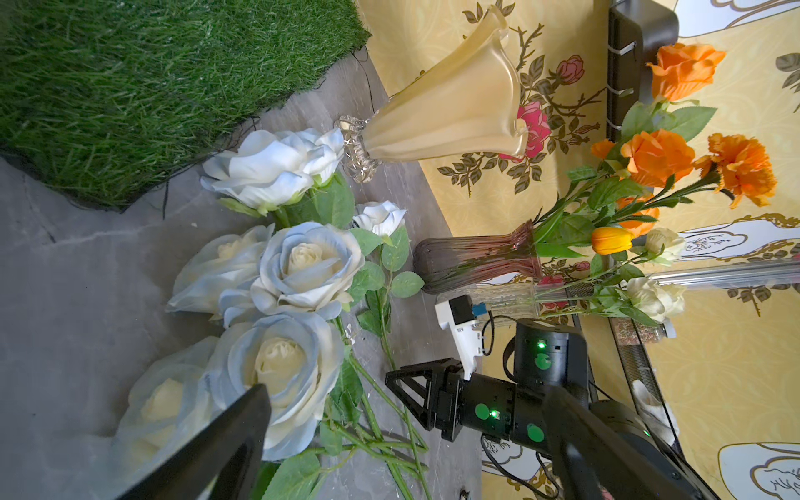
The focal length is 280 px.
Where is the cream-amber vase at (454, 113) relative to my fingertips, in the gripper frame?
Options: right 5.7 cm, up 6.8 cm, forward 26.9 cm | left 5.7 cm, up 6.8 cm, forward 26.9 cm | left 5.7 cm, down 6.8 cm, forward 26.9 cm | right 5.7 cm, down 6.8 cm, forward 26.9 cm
right 5.7 cm, up 6.8 cm, forward 26.9 cm
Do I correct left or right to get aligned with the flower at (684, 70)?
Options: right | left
right
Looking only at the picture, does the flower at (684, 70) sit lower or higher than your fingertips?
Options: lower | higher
higher
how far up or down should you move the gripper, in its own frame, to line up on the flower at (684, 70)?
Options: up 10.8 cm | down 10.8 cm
up 10.8 cm
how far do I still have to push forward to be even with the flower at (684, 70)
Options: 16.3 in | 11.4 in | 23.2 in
11.4 in
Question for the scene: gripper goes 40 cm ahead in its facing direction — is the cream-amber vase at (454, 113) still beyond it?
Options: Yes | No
No
